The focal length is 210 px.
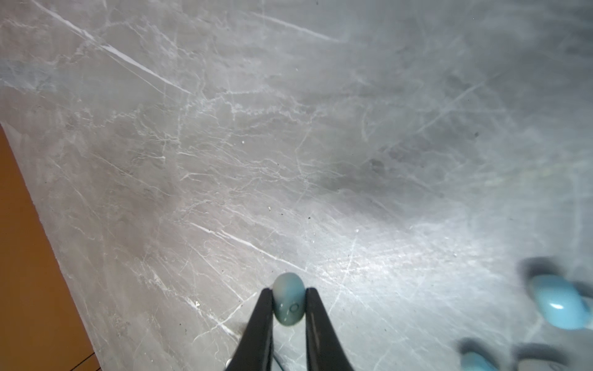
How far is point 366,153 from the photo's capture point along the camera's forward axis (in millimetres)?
124

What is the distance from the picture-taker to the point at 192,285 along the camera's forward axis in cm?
22.8

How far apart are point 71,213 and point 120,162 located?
0.638ft

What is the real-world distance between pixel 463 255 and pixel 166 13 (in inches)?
10.34

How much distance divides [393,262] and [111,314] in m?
0.452

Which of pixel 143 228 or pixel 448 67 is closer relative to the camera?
pixel 448 67

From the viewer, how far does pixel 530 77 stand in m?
0.090

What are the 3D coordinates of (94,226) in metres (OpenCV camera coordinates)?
(-0.288, 0.065, 0.308)

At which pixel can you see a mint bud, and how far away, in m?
(289, 303), 0.085 m

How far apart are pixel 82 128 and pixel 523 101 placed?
412mm

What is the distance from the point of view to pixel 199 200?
197 millimetres

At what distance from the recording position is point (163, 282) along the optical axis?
0.830 feet

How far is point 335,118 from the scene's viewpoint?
128 mm

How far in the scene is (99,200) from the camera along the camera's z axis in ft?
0.934

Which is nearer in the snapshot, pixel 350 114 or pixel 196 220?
pixel 350 114

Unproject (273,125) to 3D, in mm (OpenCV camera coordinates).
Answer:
(-12, -36, 147)

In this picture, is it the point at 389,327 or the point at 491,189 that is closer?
the point at 491,189

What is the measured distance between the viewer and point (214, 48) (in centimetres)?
15.7
